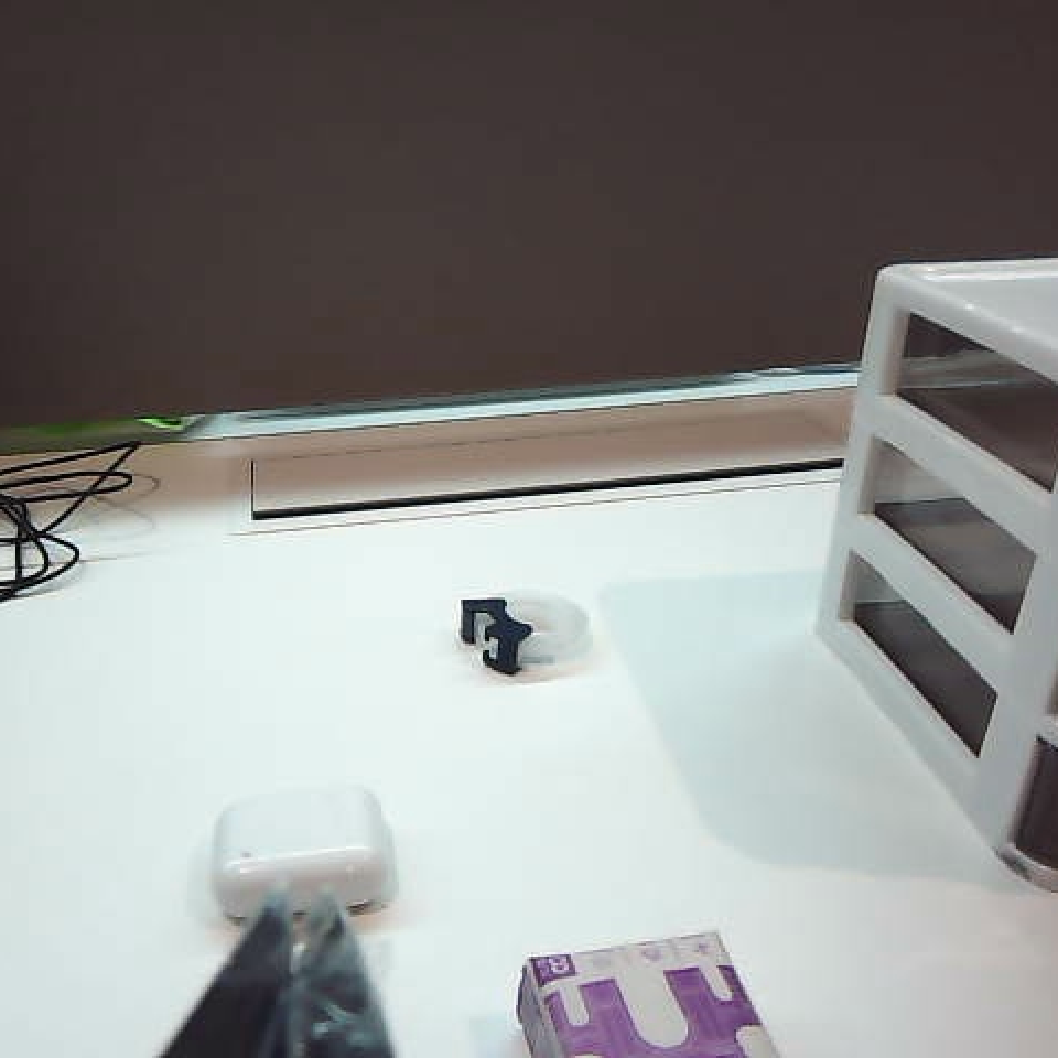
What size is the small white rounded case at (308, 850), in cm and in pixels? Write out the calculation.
Real size ≈ 5.8 cm
Endpoints: (210, 860), (392, 843)
Apparent size = √((392 − 210)² + (860 − 843)²) = 183 px
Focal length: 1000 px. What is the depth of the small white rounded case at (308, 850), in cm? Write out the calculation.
Distance = focal length × real size ÷ apparent size = 1000 × 5.8 ÷ 183 = 31.7 cm
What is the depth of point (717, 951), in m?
0.258
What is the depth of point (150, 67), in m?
0.582
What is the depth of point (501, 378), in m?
0.700
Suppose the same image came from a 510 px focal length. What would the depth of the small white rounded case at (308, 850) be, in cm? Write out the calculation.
Distance = focal length × real size ÷ apparent size = 510 × 5.8 ÷ 183 = 16.2 cm
